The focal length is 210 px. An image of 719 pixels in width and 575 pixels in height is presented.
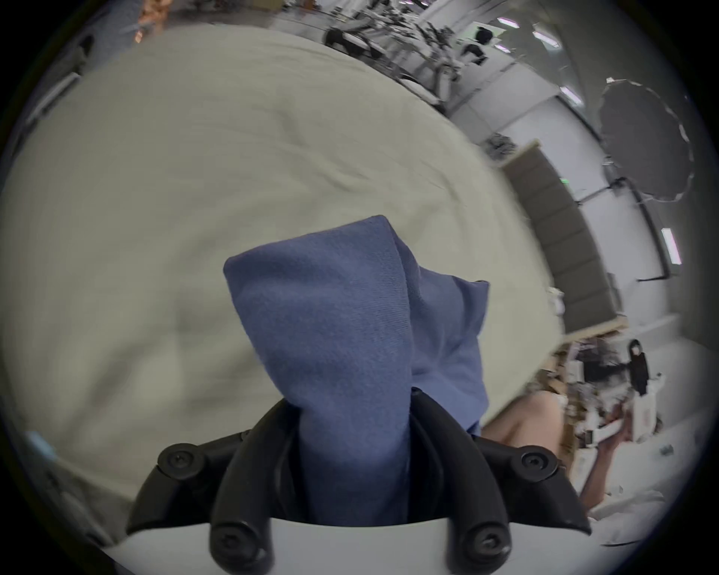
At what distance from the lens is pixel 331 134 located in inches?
8.77

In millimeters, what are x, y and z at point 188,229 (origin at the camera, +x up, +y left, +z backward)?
(41, 119, -112)

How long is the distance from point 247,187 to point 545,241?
1.36 metres

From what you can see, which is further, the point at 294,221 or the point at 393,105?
the point at 393,105

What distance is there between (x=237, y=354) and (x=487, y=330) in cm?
31.1

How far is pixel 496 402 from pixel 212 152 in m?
0.47

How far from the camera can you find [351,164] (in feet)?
0.73

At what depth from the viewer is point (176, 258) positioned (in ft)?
0.34

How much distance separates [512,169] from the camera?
101.5 centimetres

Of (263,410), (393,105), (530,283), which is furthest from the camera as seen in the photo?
(530,283)

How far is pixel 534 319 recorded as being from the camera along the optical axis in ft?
1.57

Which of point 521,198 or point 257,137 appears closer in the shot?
point 257,137

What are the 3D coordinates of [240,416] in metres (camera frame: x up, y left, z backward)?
(-0.079, 0.073, -0.101)

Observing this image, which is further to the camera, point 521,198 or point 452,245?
point 521,198

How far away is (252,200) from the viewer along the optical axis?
0.475 feet

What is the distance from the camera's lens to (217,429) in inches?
3.57

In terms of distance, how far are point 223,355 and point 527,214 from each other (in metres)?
1.46

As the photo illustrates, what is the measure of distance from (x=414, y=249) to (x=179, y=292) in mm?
220

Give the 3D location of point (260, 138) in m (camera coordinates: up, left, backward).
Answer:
(0.151, 0.100, -0.165)

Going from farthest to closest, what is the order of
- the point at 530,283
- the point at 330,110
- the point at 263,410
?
the point at 530,283
the point at 330,110
the point at 263,410

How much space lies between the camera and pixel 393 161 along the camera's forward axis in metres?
0.28

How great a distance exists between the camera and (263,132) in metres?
0.17
